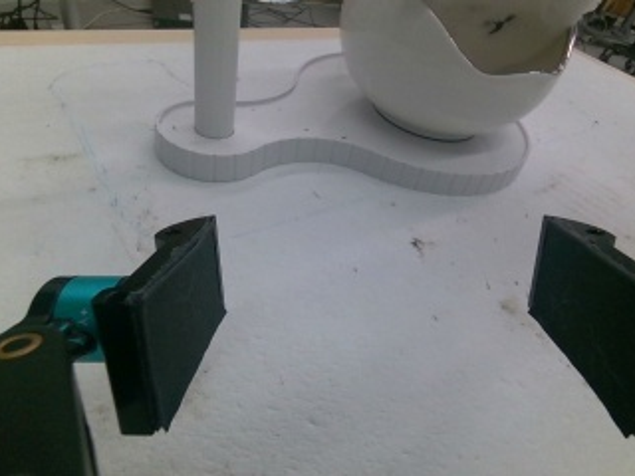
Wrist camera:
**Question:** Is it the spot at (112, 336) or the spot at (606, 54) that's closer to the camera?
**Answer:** spot at (112, 336)

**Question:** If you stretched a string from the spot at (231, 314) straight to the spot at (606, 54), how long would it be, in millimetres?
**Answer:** 3844

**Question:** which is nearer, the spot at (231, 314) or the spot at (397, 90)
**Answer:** spot at (231, 314)

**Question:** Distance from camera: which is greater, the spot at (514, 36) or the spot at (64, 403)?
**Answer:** spot at (514, 36)

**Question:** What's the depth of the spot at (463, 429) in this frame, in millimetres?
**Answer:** 147

